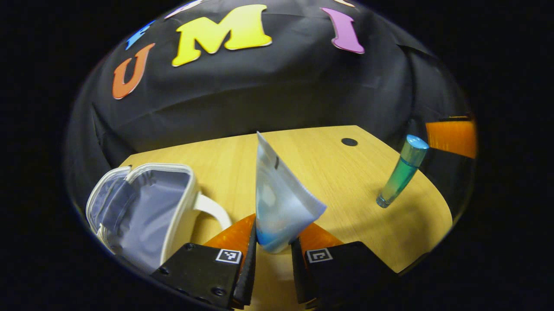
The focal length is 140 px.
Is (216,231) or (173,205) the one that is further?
(173,205)

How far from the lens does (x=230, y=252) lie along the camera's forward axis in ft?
0.206

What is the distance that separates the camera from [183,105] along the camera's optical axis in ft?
1.154

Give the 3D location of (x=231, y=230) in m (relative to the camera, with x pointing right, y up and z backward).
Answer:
(-0.039, -0.074, -0.101)

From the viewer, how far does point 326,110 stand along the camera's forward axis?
427mm

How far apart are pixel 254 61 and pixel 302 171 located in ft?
1.212

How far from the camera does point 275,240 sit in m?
0.092

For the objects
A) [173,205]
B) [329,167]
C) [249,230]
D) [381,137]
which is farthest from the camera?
[381,137]

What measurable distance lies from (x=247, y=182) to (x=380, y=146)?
1.283ft

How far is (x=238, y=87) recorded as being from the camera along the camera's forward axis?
35.0 centimetres

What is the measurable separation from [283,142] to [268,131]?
0.340ft

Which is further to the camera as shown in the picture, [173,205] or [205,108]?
[205,108]

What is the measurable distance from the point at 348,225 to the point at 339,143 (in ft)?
0.876

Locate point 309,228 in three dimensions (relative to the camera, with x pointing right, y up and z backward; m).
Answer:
(0.030, -0.074, -0.107)

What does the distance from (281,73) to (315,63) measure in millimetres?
119

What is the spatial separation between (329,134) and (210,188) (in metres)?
0.368

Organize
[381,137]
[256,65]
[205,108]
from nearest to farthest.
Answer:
[256,65]
[205,108]
[381,137]

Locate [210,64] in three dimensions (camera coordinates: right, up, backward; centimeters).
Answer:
(-20.0, 32.0, -28.7)

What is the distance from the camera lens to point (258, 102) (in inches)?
15.27

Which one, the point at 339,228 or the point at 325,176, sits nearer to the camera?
the point at 339,228

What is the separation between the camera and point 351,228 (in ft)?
0.480

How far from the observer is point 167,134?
15.64 inches

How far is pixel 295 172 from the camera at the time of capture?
26.7 centimetres
